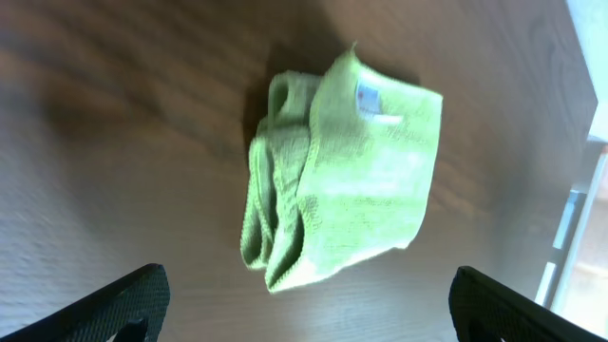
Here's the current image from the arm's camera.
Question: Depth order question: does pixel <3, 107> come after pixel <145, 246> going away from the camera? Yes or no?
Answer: No.

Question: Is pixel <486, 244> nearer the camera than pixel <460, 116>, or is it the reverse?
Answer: Pixel <460, 116>.

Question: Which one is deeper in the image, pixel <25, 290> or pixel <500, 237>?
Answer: Pixel <500, 237>.

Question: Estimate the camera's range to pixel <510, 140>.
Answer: 439 millimeters.

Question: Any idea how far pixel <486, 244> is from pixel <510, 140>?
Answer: 162 millimeters.

